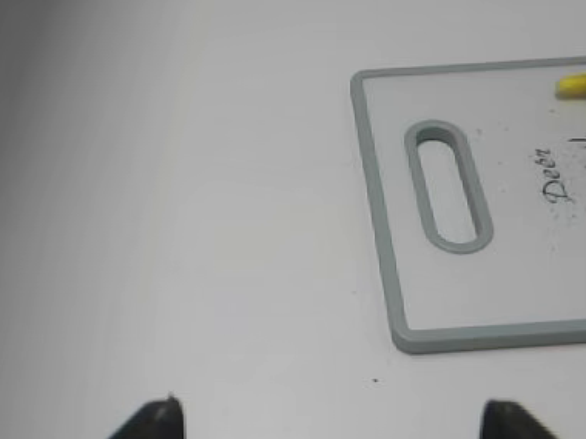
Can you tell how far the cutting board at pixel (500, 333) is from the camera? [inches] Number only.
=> 15.2
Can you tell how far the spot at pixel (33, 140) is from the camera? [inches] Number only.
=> 19.9
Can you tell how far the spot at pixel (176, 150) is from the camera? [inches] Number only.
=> 19.5
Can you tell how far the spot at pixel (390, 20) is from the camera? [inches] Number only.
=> 22.9
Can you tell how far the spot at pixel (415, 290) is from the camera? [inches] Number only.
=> 16.0
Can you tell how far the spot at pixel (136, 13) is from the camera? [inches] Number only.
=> 23.6
